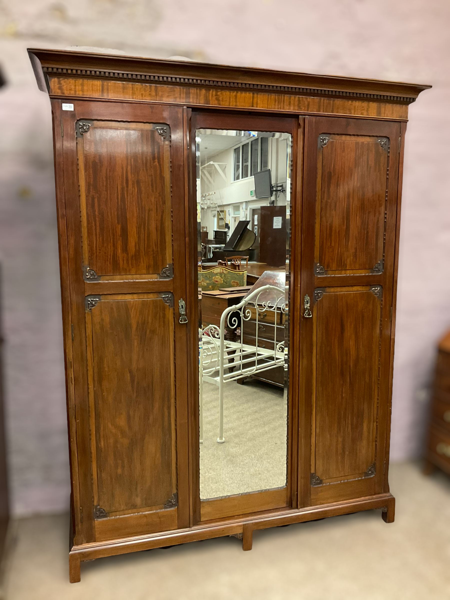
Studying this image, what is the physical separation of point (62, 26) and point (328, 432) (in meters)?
2.32

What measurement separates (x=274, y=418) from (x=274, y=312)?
0.49 meters

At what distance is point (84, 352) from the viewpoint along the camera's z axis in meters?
1.85

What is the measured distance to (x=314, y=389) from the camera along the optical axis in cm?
214

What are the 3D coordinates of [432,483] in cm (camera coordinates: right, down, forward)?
(123, 108, 273)

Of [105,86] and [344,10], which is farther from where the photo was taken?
[344,10]

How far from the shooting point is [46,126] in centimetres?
223

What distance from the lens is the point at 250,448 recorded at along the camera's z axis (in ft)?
6.94

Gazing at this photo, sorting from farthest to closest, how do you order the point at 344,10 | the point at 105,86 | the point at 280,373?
the point at 344,10
the point at 280,373
the point at 105,86

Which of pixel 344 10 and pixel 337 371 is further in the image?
pixel 344 10

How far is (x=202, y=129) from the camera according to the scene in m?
1.89

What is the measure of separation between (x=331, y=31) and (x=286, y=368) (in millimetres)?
1888

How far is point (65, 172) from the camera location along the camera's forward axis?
5.70ft

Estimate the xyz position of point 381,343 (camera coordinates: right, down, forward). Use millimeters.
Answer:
(752, 208, 2213)

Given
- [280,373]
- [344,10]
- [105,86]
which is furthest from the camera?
[344,10]

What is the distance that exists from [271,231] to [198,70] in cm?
71

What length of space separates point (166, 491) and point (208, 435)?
297mm

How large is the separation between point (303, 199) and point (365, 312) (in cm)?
61

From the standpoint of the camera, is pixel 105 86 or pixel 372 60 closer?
pixel 105 86

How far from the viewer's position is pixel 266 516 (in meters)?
2.14

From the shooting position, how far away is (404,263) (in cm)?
281

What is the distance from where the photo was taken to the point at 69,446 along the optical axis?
191 cm

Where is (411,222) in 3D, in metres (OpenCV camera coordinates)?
(1.13, -0.47, 2.78)
